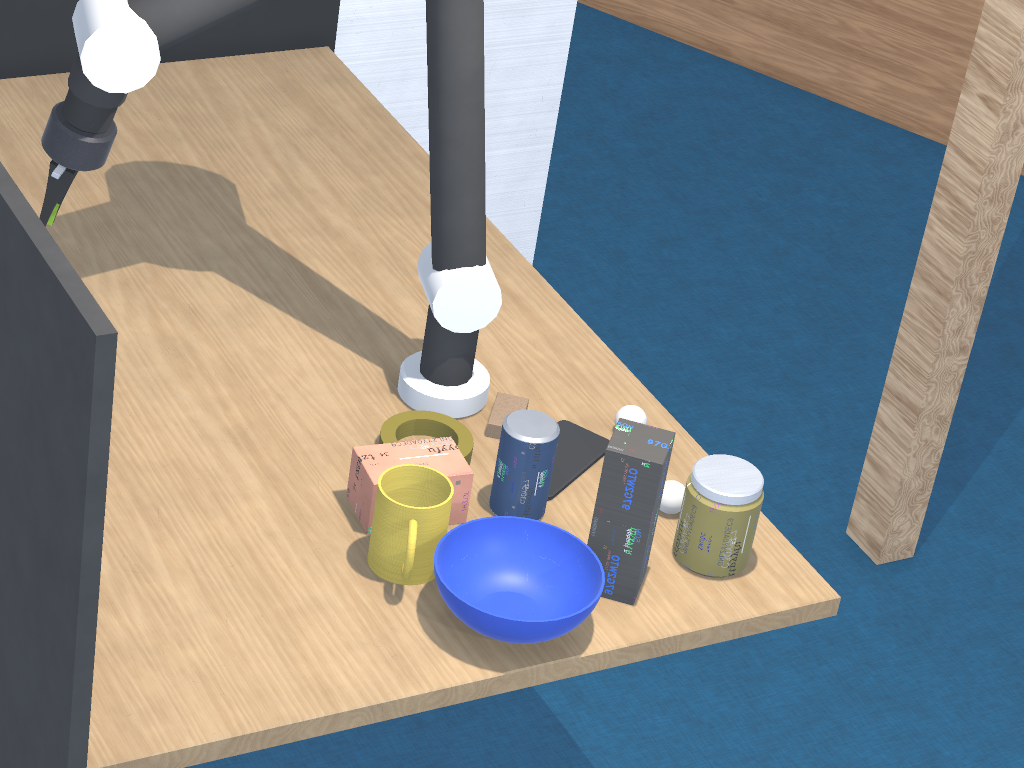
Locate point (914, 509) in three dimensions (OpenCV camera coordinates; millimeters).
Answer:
(681, 212, 4450)

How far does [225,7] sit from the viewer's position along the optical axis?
9.253 feet

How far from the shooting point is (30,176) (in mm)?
3555

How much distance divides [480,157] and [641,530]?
483 mm

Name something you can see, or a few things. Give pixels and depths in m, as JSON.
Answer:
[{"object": "bowl", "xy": [517, 578], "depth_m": 2.940}, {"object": "ball", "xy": [672, 497], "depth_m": 3.079}]

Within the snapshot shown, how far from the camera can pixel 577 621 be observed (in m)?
2.819

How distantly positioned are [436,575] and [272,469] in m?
0.321

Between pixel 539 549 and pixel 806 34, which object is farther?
pixel 806 34

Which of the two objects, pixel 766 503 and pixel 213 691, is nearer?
pixel 213 691

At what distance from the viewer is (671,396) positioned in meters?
4.847

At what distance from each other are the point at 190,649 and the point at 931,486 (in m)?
1.970

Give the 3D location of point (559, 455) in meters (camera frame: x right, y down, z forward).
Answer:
(0.057, 0.086, 3.160)

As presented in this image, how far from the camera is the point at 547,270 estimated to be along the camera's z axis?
5.168 metres

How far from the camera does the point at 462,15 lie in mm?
2922

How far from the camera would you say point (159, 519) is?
2.954 meters

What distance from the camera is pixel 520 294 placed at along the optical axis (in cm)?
347.8

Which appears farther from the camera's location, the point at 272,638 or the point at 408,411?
the point at 408,411

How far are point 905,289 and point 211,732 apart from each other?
2.911 m
